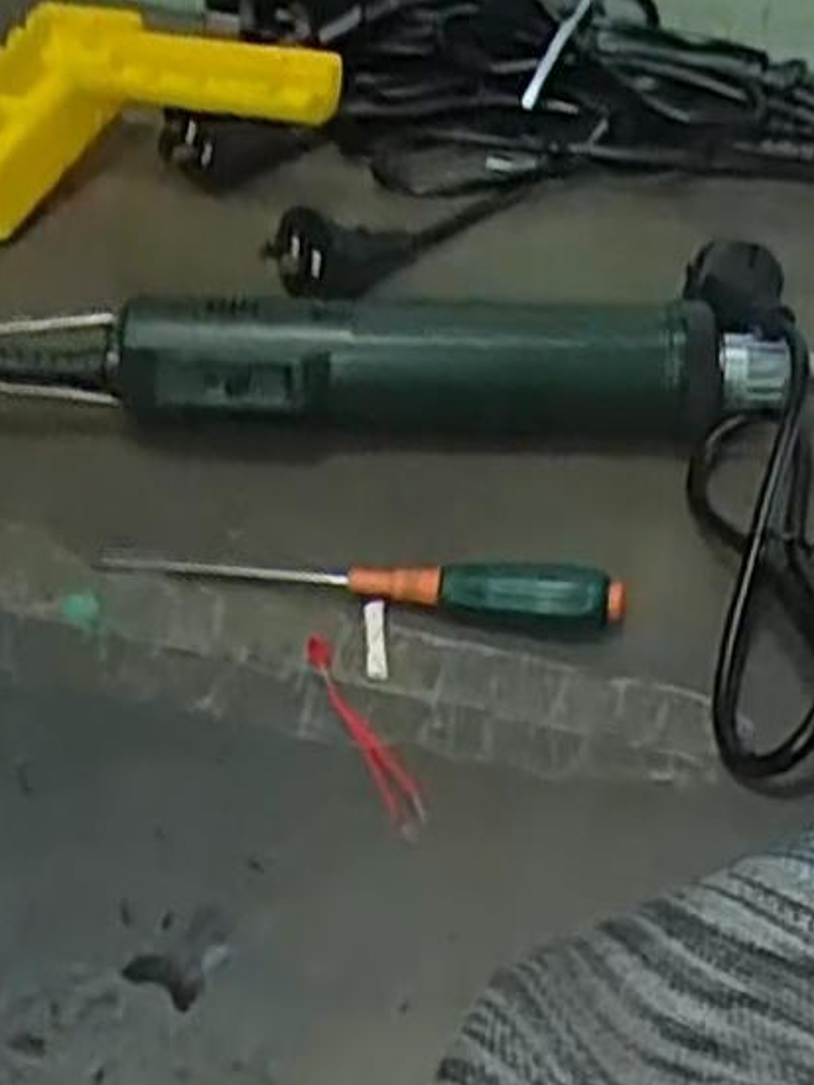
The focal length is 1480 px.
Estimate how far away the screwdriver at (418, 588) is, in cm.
41.6
